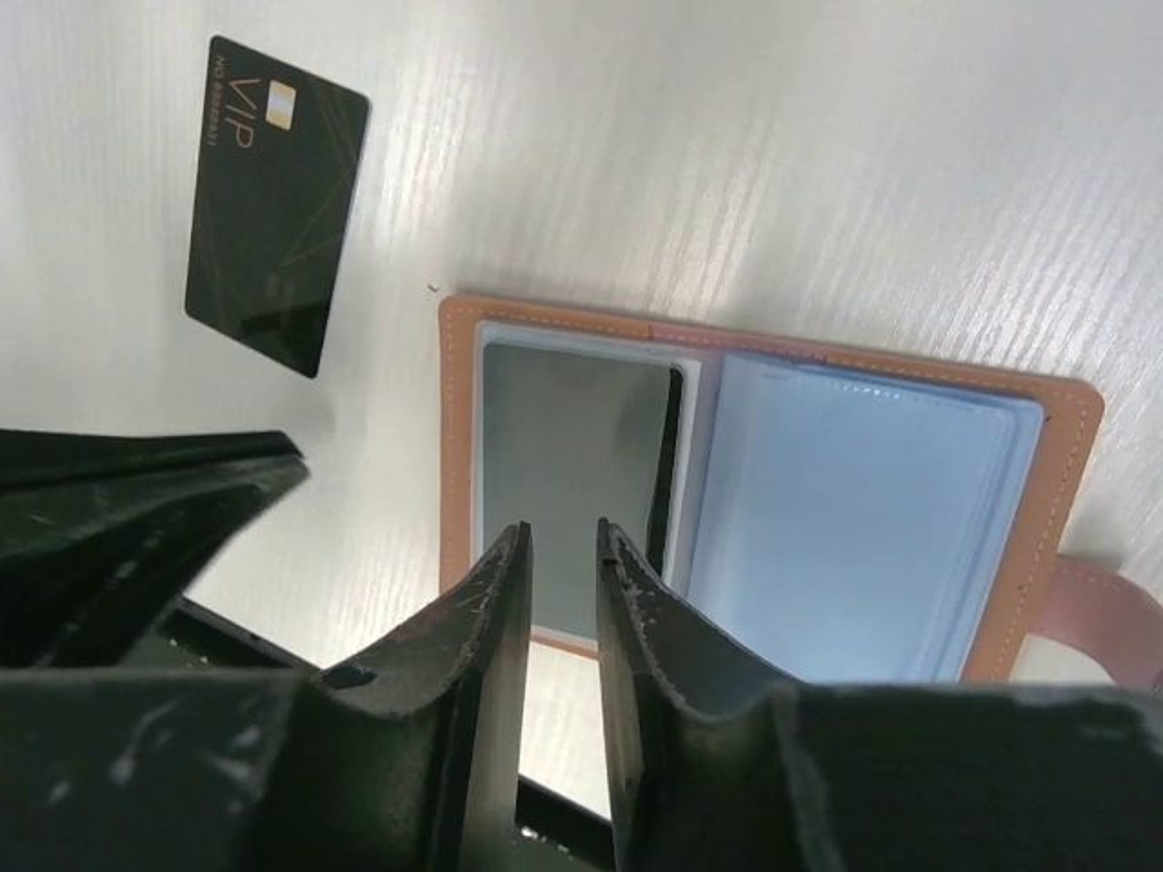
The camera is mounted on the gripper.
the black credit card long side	84 millimetres
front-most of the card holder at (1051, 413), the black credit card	the card holder
